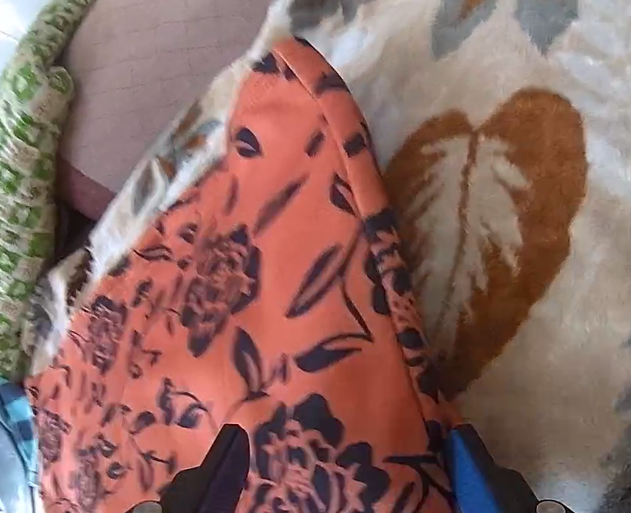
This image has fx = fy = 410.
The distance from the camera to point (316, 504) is 4.5 inches.
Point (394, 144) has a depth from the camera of 7.9 inches.
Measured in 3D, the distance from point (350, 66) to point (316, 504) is 9.8 inches.
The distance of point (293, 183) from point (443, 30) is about 5.2 inches.
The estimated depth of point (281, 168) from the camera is 7.5 inches.
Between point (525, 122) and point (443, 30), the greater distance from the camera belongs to point (443, 30).
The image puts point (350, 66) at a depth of 9.8 inches.
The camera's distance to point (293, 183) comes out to 7.1 inches.
